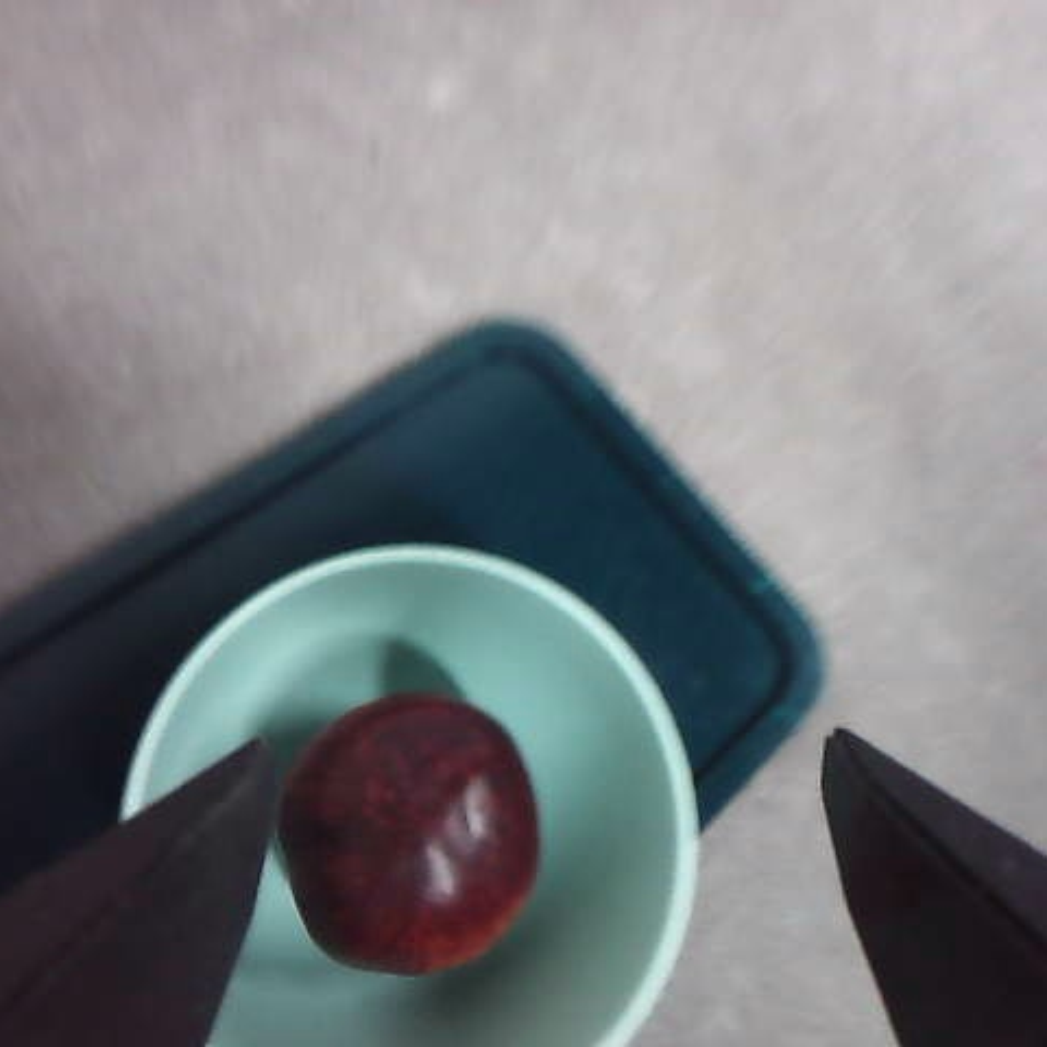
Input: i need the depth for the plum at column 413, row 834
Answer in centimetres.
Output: 20.4 cm.
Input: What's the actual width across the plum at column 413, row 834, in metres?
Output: 0.056 m.
